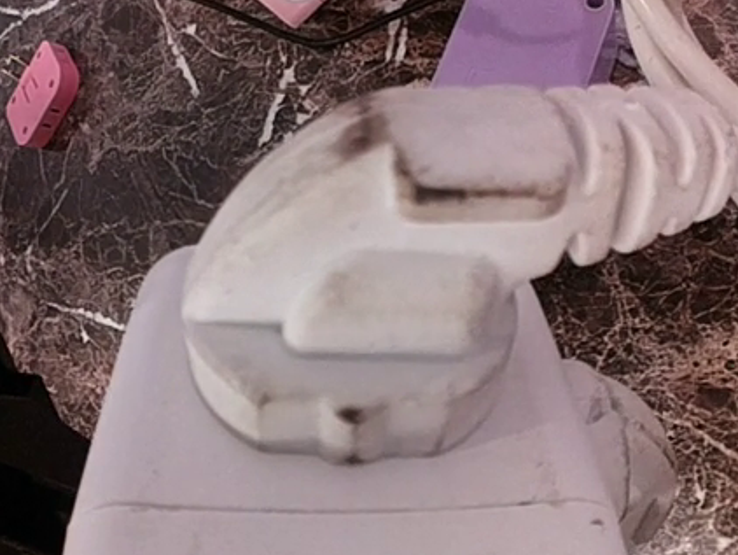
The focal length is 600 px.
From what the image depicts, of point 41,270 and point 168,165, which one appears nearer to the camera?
point 168,165

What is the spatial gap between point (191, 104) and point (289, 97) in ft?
0.21

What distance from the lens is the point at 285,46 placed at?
0.867 ft

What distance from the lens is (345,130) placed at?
5.1cm

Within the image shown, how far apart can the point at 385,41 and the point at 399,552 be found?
226 mm

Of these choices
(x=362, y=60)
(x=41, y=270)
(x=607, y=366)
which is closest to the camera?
(x=607, y=366)

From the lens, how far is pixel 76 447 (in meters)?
0.12

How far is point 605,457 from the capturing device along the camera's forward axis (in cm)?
7.5

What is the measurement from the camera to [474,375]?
5.6 cm

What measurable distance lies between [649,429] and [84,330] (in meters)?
0.33

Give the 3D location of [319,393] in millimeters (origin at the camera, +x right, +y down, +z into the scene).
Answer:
(-4, 10, 53)

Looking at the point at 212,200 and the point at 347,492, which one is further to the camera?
the point at 212,200

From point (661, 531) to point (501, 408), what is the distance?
16.5 cm

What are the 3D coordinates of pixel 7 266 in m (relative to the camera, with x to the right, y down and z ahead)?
(-0.261, -0.009, 0.381)

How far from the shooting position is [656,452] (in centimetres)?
8.3

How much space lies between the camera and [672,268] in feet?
0.61

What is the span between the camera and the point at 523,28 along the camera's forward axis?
179 mm

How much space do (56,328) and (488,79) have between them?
0.30 meters

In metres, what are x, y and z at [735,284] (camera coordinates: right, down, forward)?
(0.122, 0.001, 0.175)

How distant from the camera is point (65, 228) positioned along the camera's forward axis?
343 mm

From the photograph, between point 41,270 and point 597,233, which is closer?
point 597,233

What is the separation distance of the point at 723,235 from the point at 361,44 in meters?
0.16

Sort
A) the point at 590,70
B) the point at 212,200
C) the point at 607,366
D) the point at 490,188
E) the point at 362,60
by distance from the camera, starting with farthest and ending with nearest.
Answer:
the point at 212,200 > the point at 362,60 > the point at 607,366 > the point at 590,70 > the point at 490,188
